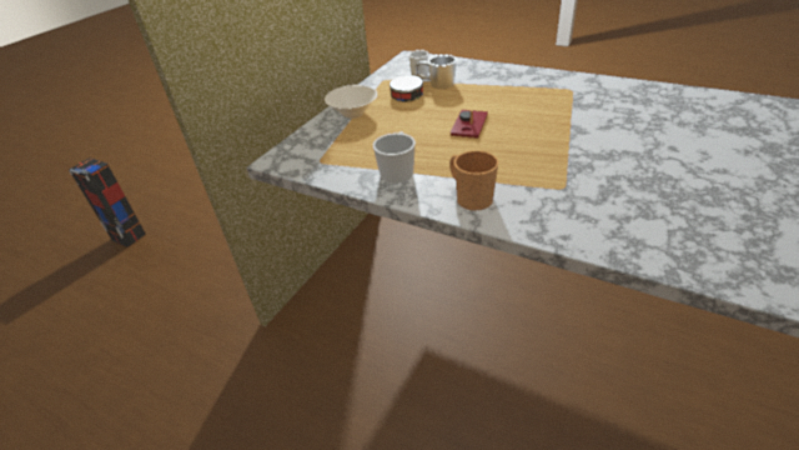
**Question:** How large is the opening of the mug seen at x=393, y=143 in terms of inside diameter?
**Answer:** 7 cm.

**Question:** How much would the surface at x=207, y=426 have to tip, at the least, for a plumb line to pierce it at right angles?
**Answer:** 0 degrees.

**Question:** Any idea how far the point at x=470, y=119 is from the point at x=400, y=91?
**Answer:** 21 cm.

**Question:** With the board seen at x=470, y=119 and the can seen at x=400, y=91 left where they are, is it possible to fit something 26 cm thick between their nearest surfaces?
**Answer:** Nope.

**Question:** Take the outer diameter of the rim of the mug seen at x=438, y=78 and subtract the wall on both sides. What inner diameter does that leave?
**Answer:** 7 cm.

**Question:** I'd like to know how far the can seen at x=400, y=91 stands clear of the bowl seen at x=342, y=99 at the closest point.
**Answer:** 5 cm.

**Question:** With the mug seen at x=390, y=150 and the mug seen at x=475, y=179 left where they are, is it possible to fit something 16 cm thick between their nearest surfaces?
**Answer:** Nope.

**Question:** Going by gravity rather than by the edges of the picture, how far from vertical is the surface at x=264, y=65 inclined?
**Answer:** 0 degrees.

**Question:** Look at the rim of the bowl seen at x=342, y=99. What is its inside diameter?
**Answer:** 12 cm.

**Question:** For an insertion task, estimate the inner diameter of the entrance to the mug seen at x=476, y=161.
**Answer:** 7 cm.

